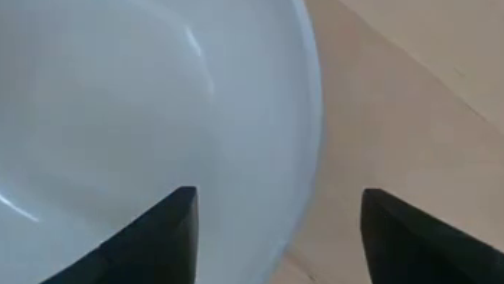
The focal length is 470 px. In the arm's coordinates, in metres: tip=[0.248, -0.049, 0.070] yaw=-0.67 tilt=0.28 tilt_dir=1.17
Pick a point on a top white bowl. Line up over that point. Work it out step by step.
Top white bowl: pixel (52, 65)
Going straight down, the gripper lands at: (289, 198)
Gap right in the picture ≈ -0.091 m
Gap up in the picture ≈ 0.035 m
Picture right, in the arm's axes = (cos(yaw), sin(yaw)) = (cos(-0.67), sin(-0.67)) = (0.784, -0.621)
Picture up, in the arm's axes = (-sin(yaw), cos(yaw)) = (0.621, 0.784)
Move = gap right · picture right + gap up · picture up = -0.091 · (0.784, -0.621) + 0.035 · (0.621, 0.784) = (-0.050, 0.084) m
Goal = tip + move = (0.248, -0.049) + (-0.050, 0.084) = (0.198, 0.035) m
Length of the move = √((-0.050)² + 0.084²) = 0.098 m
Lined up before moving (within 0.02 m)? 0.098 ≥ 0.02, so no
